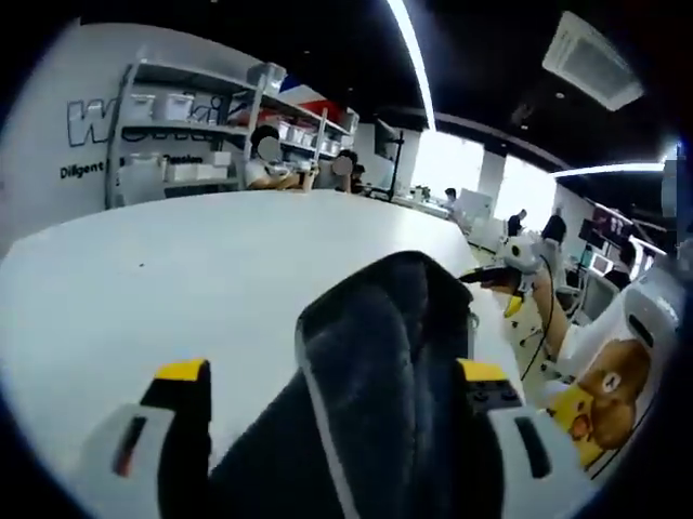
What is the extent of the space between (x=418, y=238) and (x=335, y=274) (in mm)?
539

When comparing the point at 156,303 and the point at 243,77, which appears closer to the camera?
the point at 156,303

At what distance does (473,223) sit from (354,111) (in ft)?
13.421

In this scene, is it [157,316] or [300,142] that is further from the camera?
[300,142]

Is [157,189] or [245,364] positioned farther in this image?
[157,189]

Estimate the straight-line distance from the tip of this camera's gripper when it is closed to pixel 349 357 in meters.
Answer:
0.056

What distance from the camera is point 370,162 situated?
5.391 meters

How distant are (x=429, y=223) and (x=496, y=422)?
4.515 ft

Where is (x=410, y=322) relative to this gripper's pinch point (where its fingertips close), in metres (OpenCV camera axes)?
(0.067, 0.007, 0.069)

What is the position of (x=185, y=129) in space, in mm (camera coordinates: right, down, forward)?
(-1703, -1440, 1776)

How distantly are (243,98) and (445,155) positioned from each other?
4966mm

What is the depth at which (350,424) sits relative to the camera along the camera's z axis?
120mm

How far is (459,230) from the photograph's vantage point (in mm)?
1348

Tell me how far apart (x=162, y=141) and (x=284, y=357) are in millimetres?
2734

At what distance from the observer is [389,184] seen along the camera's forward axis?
2290mm

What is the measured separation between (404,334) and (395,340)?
0.037 feet

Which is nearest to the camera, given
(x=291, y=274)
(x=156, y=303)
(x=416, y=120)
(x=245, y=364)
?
(x=245, y=364)

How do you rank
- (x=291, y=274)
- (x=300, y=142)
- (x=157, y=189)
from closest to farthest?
(x=291, y=274) → (x=157, y=189) → (x=300, y=142)

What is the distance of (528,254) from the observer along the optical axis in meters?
0.335

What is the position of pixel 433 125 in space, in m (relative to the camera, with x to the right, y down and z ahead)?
(2.266, -3.211, 4.455)

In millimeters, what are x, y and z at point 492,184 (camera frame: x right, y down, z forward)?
(3937, -1932, 4671)

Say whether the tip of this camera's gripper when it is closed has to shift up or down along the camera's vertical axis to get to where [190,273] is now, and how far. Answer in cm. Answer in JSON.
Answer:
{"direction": "up", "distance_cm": 2.8}

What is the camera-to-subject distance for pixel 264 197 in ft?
3.542

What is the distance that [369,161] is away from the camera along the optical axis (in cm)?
539.4

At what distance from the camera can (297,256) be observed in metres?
0.456

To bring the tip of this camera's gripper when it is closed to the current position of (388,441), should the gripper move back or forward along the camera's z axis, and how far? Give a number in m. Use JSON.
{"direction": "back", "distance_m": 0.020}

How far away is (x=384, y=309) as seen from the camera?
0.672ft
